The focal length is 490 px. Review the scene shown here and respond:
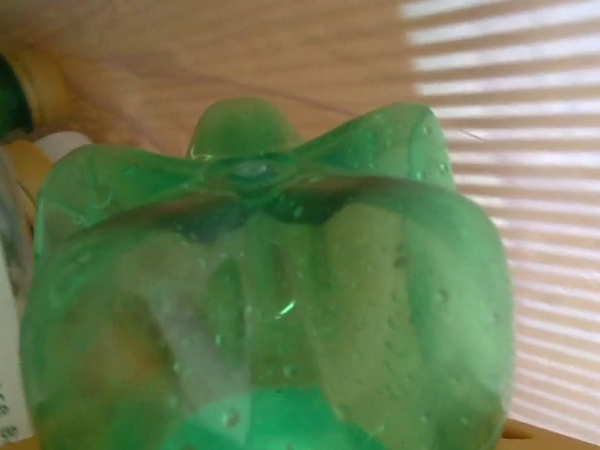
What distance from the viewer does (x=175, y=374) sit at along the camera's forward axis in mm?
62

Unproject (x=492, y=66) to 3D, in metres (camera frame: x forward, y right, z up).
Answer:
(0.101, 0.038, 0.032)

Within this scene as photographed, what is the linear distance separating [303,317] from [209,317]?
1.2 cm

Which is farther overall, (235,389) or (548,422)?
(548,422)

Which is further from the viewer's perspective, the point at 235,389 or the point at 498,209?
the point at 498,209

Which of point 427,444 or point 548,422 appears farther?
point 548,422

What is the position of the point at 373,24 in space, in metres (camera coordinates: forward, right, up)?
(0.108, 0.016, 0.043)

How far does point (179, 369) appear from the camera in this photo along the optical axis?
0.062m

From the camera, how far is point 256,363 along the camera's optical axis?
0.061 meters

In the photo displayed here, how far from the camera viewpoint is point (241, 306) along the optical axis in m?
0.064

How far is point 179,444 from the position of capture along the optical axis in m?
0.059

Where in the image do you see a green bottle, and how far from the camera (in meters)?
[261,328], 0.062 meters

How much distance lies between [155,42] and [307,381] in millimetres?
125

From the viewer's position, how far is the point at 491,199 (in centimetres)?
11.7

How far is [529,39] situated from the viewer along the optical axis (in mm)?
94

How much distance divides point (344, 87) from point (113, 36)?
0.082 m

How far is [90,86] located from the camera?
18.5 cm
